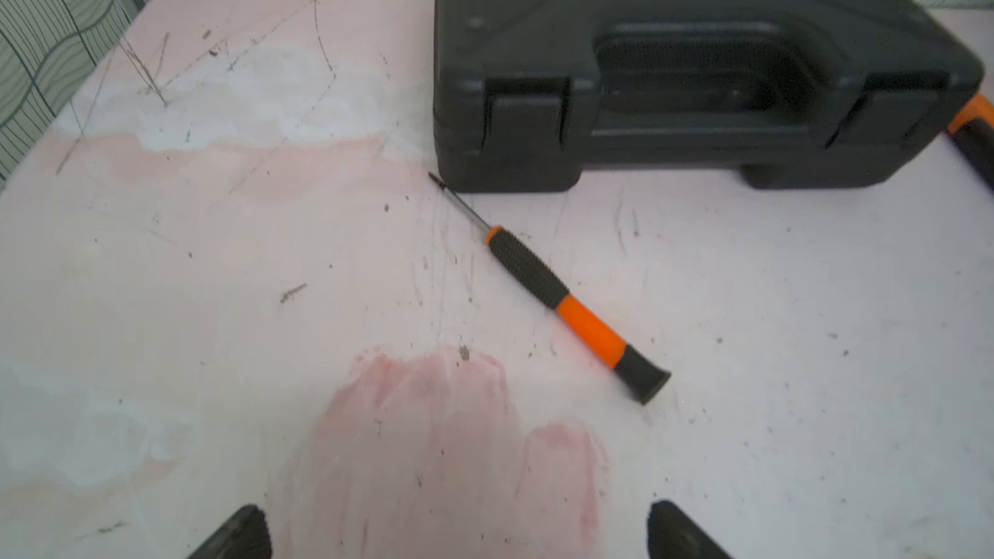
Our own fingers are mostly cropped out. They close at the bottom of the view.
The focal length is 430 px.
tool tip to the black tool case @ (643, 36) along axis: 15.8 centimetres
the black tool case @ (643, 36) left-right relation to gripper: right
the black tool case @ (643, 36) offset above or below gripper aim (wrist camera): up 9.3 centimetres
